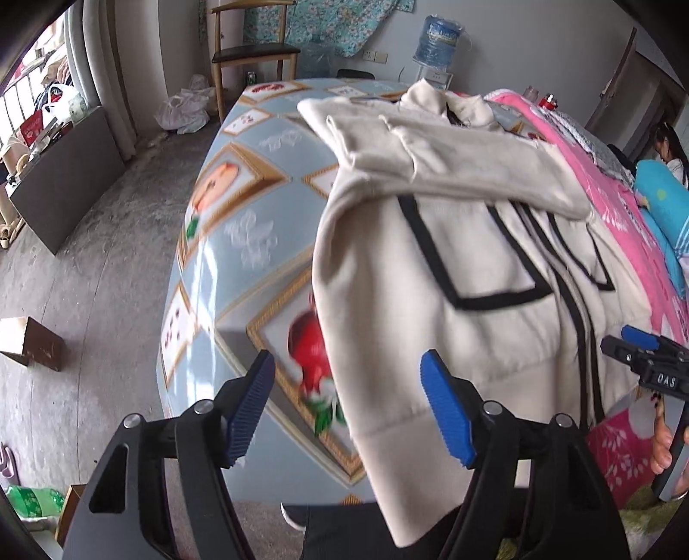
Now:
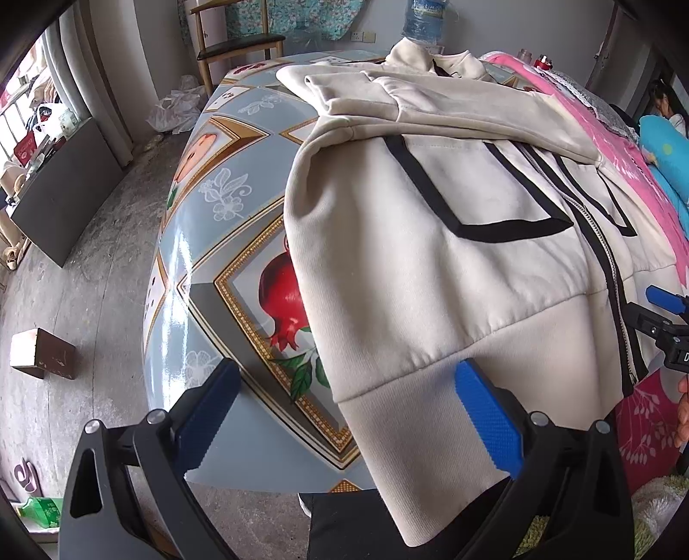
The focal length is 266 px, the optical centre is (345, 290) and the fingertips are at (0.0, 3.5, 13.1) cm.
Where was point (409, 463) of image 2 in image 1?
[404, 483]
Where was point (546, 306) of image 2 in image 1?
[518, 370]
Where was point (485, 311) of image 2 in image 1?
[470, 372]
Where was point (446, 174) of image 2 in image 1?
[449, 241]
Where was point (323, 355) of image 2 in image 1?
[343, 401]
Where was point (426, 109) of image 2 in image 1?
[438, 170]
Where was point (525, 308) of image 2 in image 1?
[501, 371]
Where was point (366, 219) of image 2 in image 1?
[380, 286]
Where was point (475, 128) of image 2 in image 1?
[479, 191]
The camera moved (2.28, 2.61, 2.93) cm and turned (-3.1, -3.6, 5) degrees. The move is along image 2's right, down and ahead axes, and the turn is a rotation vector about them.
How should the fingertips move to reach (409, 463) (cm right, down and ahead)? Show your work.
In image 1: (404, 483)
Lens distortion: too large to triangulate
Depth ≈ 9.5 cm
Right of the camera ≈ 2.8 cm
Down from the camera ≈ 7.5 cm
Offset = (right, down, depth) - fingertips = (2.8, 7.5, 9.5) - (0.0, 3.5, 13.1) = (2.8, 4.0, -3.6) cm
If I closed now, would that point be between the fingertips? no
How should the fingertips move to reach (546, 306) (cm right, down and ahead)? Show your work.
In image 1: (518, 370)
Lens distortion: too large to triangulate
Depth ≈ 11.1 cm
Right of the camera ≈ 10.7 cm
Down from the camera ≈ 0.9 cm
Offset = (right, down, depth) - fingertips = (10.7, 0.9, 11.1) - (0.0, 3.5, 13.1) = (10.7, -2.6, -2.0) cm
If I closed now, would that point be between the fingertips? no
